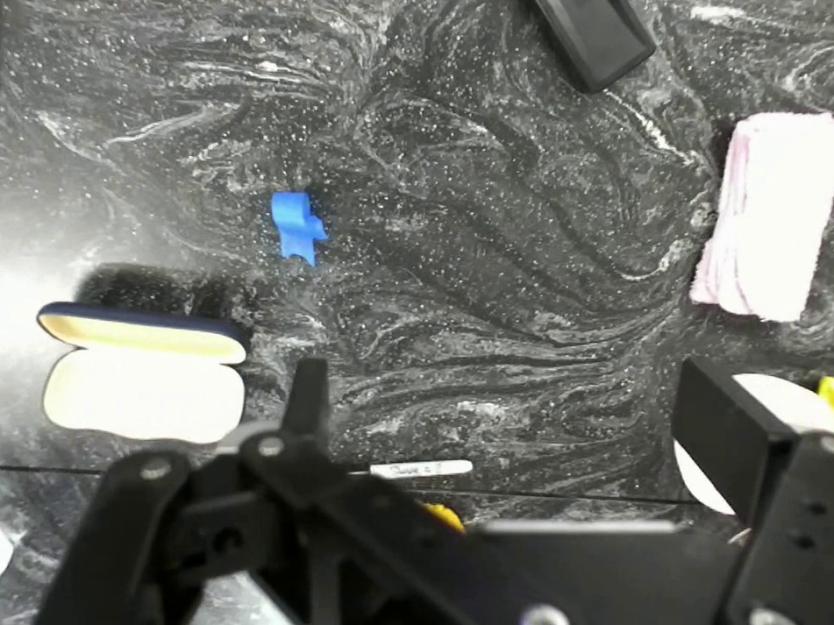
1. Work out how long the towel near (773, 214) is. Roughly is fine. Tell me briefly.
close to 143 millimetres
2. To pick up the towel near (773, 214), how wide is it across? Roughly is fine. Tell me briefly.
I'd put it at 74 millimetres.
